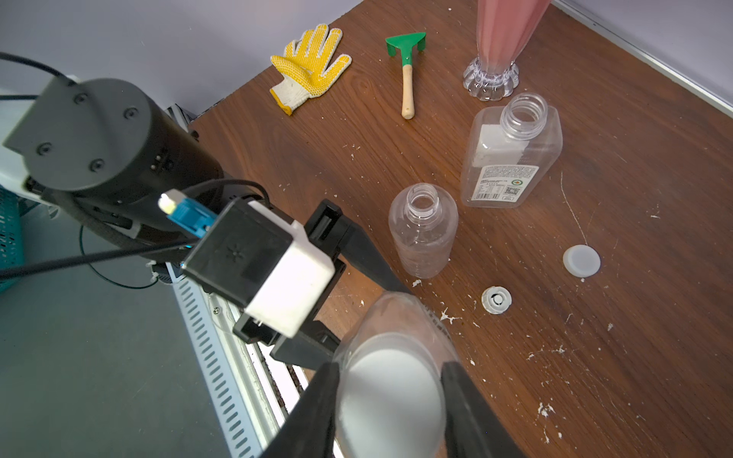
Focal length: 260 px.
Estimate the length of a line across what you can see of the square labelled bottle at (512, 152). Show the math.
True size ≈ 15.1 cm
Edge pixels: (501, 208), (526, 92)
Apparent size = √((526 - 501)² + (208 - 92)²) = 119 px
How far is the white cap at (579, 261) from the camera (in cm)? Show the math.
True size ≈ 4.6 cm
Edge pixels: (565, 267), (597, 254)
Apparent size = √((597 - 565)² + (267 - 254)²) = 35 px
Distance from the camera = focal length × true size / apparent size = 260 × 4.6 / 35 = 34.2 cm
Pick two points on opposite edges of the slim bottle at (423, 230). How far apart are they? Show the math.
True size ≈ 6.7 cm
Edge pixels: (389, 222), (454, 238)
Apparent size = √((454 - 389)² + (238 - 222)²) = 67 px
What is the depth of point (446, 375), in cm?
8.5
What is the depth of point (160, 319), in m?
0.408
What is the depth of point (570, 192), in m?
0.385
